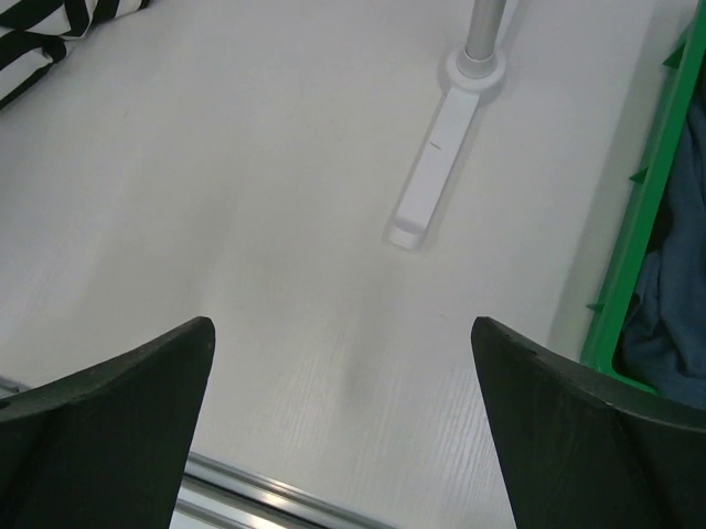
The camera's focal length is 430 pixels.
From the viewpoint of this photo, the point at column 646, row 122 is 40.2 centimeters away.
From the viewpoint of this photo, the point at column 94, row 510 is 8.1 centimeters away.
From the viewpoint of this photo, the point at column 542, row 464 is 9.8 centimeters away.
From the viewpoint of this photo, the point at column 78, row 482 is 7.6 centimeters away.
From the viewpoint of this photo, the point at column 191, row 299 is 39.1 centimeters away.
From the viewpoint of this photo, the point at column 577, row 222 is 38.5 centimeters away.
